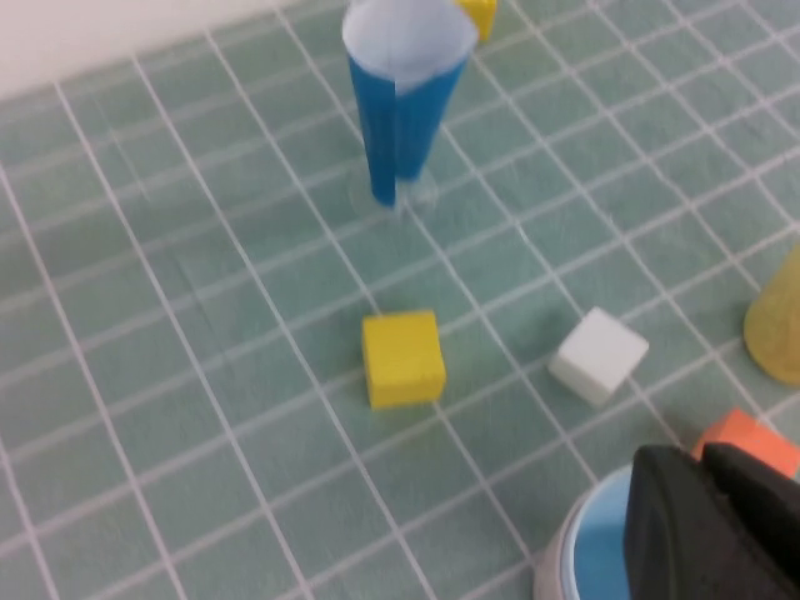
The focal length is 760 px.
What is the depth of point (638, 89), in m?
0.516
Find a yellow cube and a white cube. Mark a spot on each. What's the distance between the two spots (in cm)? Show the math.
Yellow cube: at (404, 363), depth ~ 37.0 cm
White cube: at (601, 353), depth ~ 38.6 cm
Offset in the image plane ~ 10.0 cm
Depth offset = 38.6 - 37.0 = 1.6 cm
Distance = sqrt(offset in the image plane**2 + depth offset**2) = sqrt(10.0**2 + 1.6**2) = 10.1 cm
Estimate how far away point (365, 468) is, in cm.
38.2
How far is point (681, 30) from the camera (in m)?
0.545
